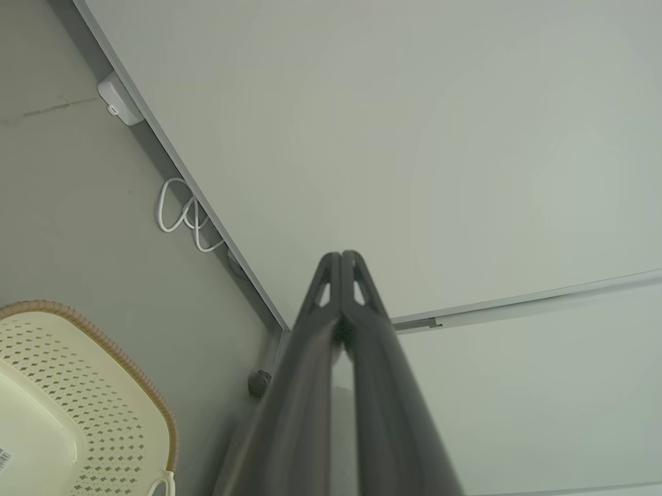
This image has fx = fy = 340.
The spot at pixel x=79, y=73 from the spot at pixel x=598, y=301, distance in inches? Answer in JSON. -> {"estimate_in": 49.2}
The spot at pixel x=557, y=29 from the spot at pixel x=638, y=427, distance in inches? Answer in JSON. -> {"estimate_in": 50.6}
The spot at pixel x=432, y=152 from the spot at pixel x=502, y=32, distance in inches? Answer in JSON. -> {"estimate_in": 8.9}
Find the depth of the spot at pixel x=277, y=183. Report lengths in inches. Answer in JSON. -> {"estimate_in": 28.6}
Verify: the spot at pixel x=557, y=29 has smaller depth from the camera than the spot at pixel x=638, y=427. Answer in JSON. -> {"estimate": true}
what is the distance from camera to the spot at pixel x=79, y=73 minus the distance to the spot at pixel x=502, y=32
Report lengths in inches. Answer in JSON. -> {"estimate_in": 4.1}
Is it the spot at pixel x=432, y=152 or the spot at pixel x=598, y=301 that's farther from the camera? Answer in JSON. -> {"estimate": "spot at pixel x=598, y=301"}
